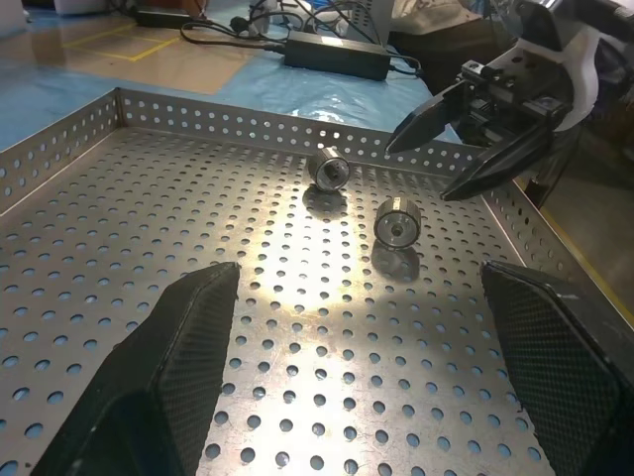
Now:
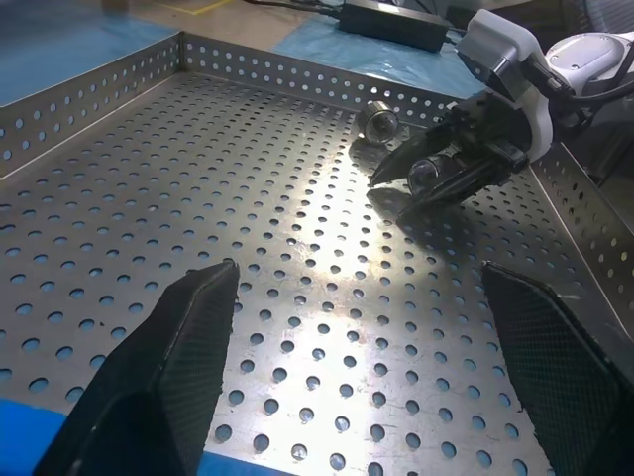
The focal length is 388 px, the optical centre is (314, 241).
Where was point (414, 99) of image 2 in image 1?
[364, 139]
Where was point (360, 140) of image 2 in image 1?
[312, 187]
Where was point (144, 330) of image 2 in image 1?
on the gripper
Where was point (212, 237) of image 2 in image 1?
hidden
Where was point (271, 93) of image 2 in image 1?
[218, 143]
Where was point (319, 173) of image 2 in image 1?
[272, 232]
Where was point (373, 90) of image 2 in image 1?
[322, 133]
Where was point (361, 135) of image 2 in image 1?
[313, 182]
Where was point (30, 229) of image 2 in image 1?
out of view
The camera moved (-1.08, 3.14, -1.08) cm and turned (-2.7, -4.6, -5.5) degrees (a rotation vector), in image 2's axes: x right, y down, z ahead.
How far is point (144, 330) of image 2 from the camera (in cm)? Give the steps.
In image 1: it moves with the camera, so can't triangulate
Depth: about 6.9 cm
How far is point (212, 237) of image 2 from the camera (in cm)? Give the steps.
In image 1: hidden, so can't triangulate
Depth: about 22.9 cm
